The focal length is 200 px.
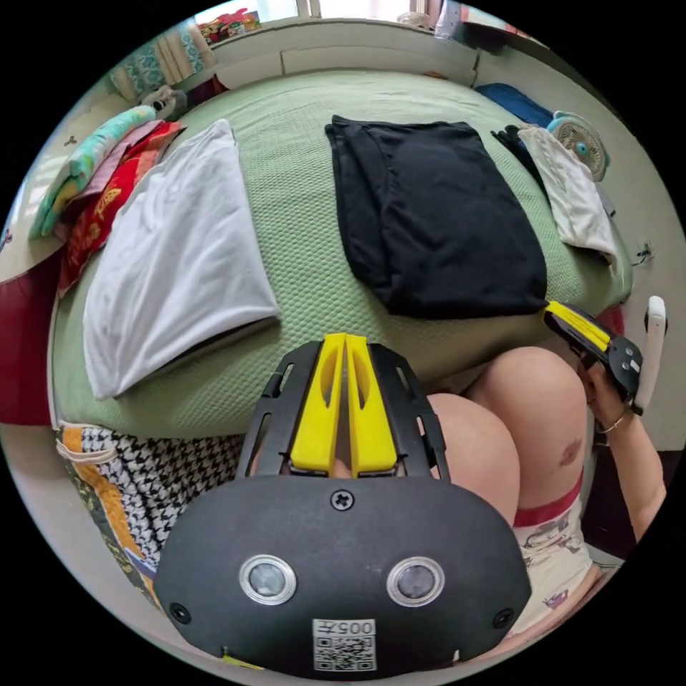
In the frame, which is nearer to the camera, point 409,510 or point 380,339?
point 409,510

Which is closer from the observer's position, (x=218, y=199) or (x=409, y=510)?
(x=409, y=510)

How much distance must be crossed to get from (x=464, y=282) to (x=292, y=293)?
0.737 ft

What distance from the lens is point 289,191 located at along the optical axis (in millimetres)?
254

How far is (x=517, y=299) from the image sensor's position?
0.715ft

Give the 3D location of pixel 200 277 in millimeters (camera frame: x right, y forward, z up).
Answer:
(-171, 200, 80)

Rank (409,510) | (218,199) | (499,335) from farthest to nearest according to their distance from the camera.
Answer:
1. (499,335)
2. (218,199)
3. (409,510)

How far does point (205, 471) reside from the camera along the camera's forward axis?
411 millimetres

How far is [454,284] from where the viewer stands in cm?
23.1

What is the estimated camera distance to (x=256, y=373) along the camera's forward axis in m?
0.234

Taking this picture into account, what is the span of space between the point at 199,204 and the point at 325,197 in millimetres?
184

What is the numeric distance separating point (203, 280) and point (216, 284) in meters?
0.020

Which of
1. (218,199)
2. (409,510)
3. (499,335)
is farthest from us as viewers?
(499,335)

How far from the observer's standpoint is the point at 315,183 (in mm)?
258

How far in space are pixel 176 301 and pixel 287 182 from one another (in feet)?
0.795

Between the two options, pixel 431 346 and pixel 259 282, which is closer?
pixel 259 282

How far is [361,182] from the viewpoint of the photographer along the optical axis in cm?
25.0

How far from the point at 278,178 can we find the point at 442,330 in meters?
0.344

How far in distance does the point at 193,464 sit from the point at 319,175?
0.697m

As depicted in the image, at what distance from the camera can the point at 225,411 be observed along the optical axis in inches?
9.48

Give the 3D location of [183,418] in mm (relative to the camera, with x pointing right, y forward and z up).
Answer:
(-241, 236, -112)

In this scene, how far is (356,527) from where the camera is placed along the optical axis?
0.039 metres

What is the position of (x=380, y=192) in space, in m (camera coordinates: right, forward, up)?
(0.051, 0.234, 0.211)
